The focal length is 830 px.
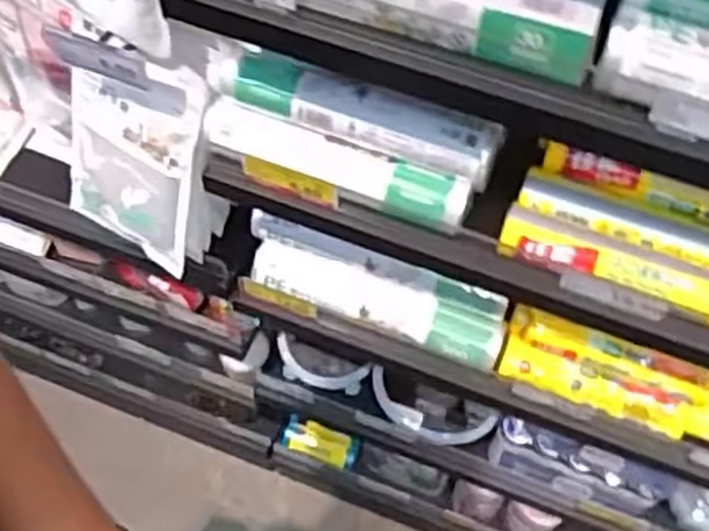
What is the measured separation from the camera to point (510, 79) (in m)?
0.571

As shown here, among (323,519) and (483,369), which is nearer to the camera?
(483,369)

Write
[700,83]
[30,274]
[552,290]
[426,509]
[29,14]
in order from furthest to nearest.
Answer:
[426,509], [30,274], [29,14], [552,290], [700,83]

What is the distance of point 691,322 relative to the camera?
71.4cm

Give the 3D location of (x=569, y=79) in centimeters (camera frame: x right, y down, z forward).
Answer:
(14.6, -12.7, 55.2)

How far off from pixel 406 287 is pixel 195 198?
25.4cm

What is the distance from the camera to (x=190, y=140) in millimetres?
811

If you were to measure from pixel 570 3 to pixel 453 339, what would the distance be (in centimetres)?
47.6

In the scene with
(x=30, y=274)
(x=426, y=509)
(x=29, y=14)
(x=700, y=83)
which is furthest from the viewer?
(x=426, y=509)

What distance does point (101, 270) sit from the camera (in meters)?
1.191

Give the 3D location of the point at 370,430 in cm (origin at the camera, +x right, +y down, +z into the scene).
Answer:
(2.5, 23.6, 123.0)

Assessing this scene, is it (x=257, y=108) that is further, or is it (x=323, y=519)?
(x=323, y=519)

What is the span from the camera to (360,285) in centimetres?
95.7

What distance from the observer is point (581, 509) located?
1167mm

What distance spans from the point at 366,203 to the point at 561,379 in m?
0.328

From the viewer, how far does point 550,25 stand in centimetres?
54.1

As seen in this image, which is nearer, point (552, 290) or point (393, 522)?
point (552, 290)

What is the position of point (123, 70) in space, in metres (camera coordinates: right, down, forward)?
(-0.201, -0.172, 0.729)

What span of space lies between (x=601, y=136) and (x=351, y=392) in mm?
753

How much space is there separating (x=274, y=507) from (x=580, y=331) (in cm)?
87.2

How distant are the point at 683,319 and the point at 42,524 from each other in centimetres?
52.1

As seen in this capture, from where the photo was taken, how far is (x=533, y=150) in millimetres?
806

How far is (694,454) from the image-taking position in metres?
0.912
